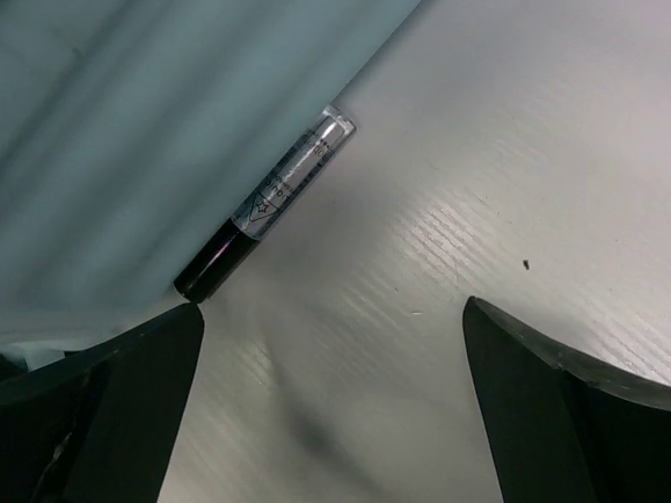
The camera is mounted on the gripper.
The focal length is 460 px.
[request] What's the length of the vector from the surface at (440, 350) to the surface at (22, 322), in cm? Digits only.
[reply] 12
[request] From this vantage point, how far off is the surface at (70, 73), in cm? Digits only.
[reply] 9
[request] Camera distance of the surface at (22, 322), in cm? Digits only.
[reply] 13
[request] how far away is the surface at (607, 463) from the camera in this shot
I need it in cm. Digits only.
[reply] 7
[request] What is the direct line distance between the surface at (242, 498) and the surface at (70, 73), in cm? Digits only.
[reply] 15
